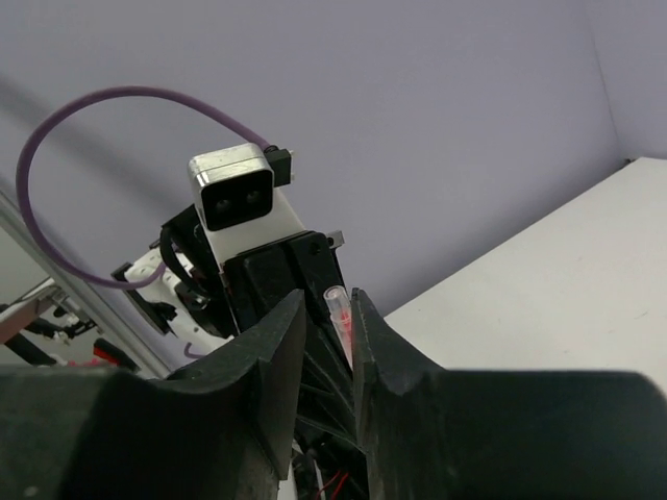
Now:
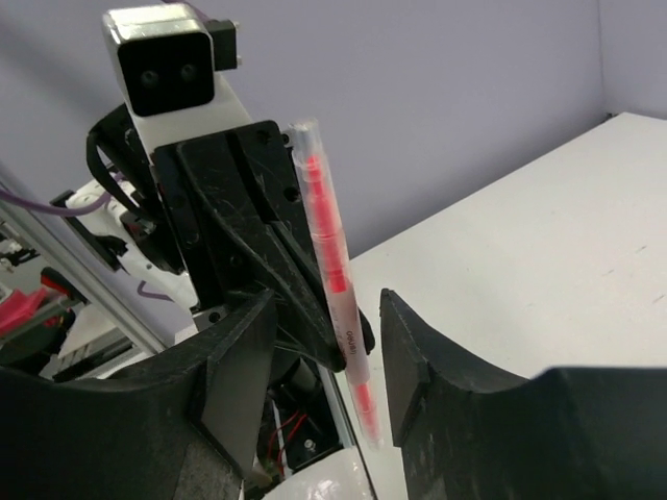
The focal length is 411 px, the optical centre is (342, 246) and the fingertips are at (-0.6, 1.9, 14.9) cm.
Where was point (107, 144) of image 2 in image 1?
[179, 236]
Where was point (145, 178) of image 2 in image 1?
[208, 265]
